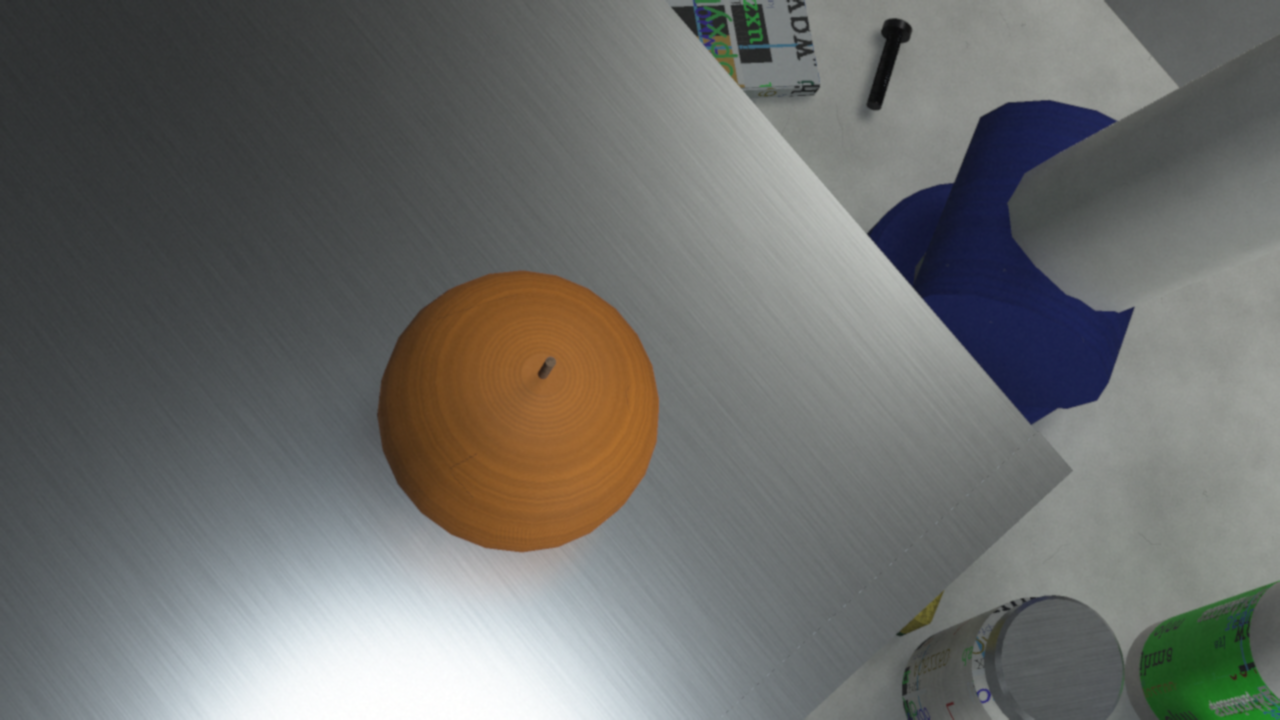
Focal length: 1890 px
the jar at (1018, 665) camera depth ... 0.762 metres
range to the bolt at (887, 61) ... 0.943 metres
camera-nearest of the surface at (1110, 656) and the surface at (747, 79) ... the surface at (1110, 656)
